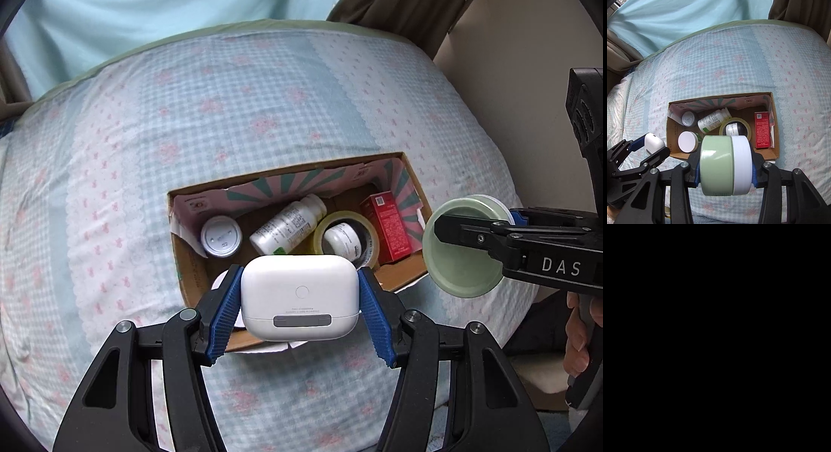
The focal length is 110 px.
Along the viewing direction, how far away is the round jar at x=724, y=165?
=> The round jar at x=724, y=165 sits about 73 mm away.
Looking at this photo, what's the depth of the small dark bottle at x=733, y=129?
=> Close to 292 mm.
Estimate depth: the grey cap at x=688, y=118.
=> I'd estimate 350 mm.
What's the spatial distance between the red carton at x=762, y=131 and the small dark bottle at x=733, y=129?
=> I'd say 83 mm.
Report the depth value at the white pill bottle at x=714, y=121.
=> Approximately 319 mm.
I want to know how far the red carton at x=762, y=131 is from the camera.
=> Close to 277 mm.
Depth-wise, point x=716, y=57 or the white-lidded jar at x=688, y=141: which comes first?
=> That's the white-lidded jar at x=688, y=141.
Which one's nearer, point x=648, y=129 or point x=785, y=69?
=> Should be point x=785, y=69.
